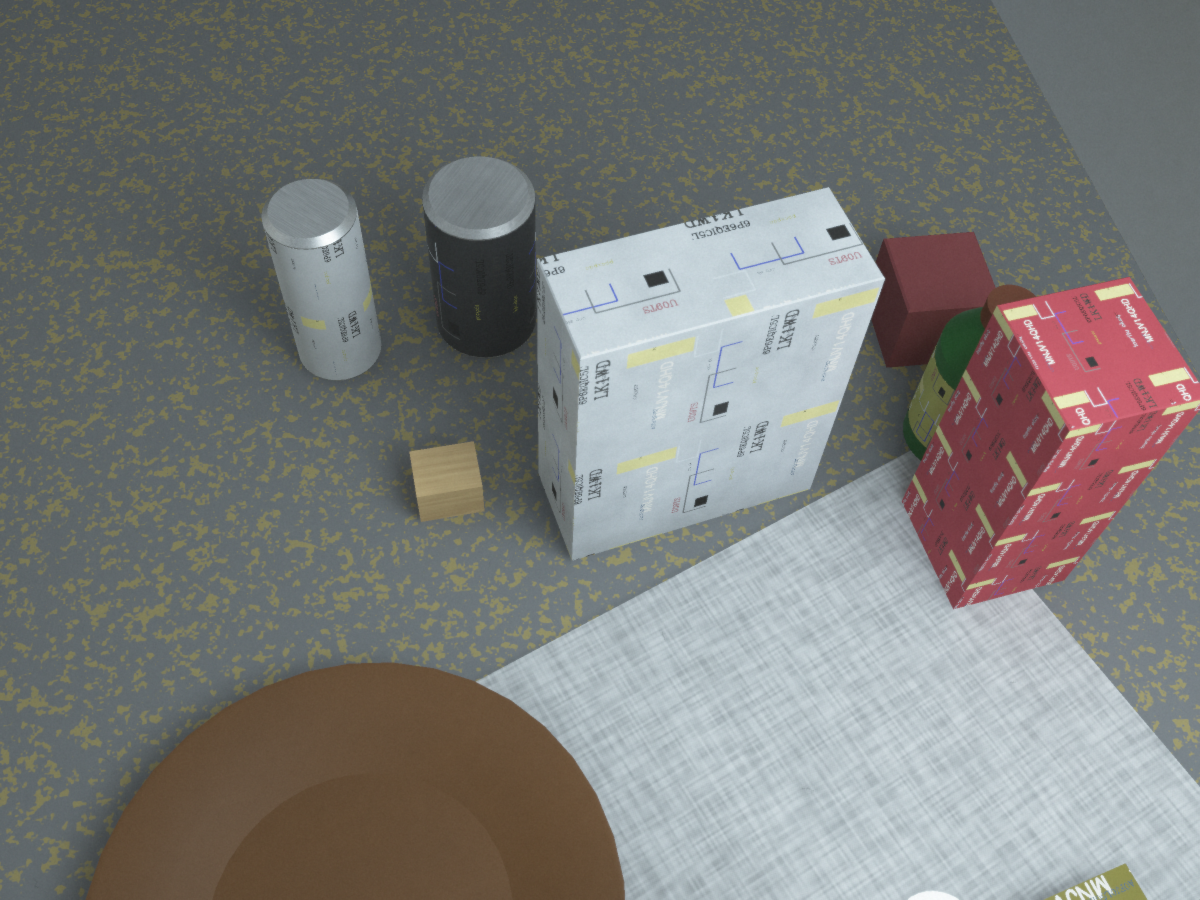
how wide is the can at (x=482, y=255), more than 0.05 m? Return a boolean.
True
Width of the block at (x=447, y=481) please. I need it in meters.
0.038 m
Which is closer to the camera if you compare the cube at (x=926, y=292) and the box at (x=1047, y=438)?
The box
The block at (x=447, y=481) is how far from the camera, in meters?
0.729 m
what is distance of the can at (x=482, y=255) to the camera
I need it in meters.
0.724 m
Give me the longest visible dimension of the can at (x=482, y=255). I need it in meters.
0.130 m
